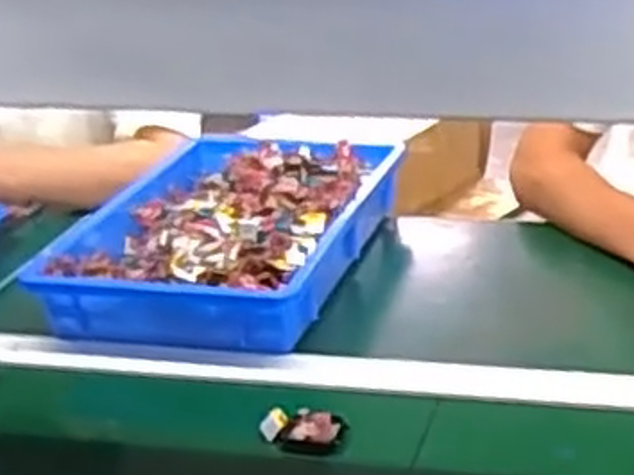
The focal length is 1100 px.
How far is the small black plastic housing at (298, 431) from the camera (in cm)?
81.4
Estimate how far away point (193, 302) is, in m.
1.012
